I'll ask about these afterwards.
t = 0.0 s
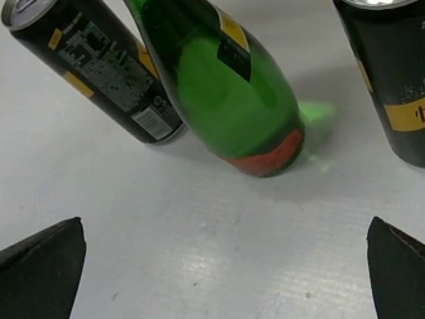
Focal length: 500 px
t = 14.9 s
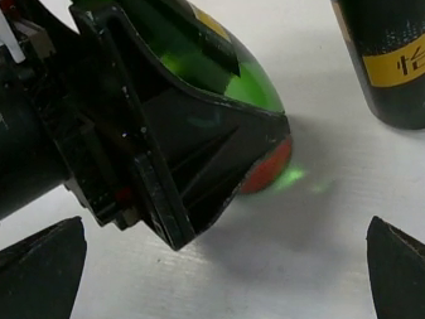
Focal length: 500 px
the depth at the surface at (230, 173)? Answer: 8.9 inches.
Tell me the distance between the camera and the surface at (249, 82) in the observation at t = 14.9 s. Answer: 9.1 inches.
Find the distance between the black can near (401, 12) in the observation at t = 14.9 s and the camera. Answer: 7.5 inches.
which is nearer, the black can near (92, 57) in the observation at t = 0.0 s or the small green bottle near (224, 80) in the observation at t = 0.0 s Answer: The small green bottle.
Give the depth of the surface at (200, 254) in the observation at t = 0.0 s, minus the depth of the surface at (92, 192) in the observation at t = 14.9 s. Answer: 5.6 inches.
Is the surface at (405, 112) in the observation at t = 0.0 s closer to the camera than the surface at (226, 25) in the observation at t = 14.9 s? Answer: Yes.
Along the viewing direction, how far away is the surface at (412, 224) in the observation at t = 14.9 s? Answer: 10.0 inches.
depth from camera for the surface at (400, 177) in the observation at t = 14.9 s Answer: 10.6 inches.
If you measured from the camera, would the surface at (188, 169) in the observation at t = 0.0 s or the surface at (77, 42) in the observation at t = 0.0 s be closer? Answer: The surface at (77, 42) in the observation at t = 0.0 s.
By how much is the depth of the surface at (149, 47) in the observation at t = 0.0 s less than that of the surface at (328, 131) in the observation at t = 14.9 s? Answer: 1.6 inches.
